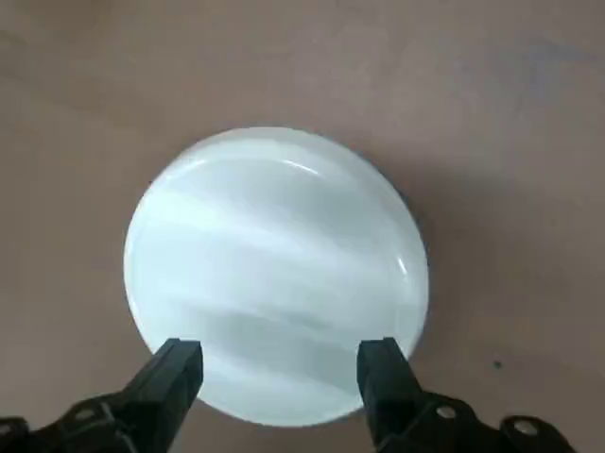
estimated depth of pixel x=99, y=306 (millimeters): 253
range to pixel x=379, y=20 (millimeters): 177
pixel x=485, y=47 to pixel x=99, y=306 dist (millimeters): 280
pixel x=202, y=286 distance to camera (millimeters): 198
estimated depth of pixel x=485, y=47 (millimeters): 171
